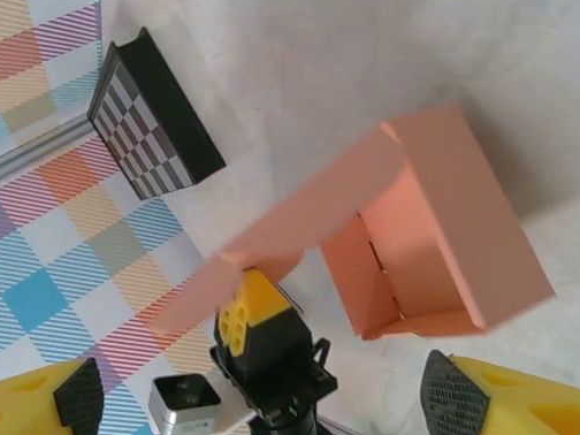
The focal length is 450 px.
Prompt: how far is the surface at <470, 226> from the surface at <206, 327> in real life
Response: About 773 millimeters

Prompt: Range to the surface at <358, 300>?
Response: About 323 millimeters

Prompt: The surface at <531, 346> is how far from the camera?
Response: About 306 millimeters

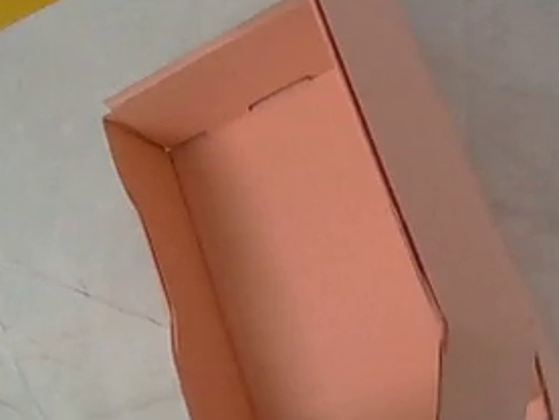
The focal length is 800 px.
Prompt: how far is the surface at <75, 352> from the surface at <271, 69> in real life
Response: About 130 millimeters

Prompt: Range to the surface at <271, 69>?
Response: About 288 millimeters

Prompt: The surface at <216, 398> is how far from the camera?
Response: About 262 millimeters

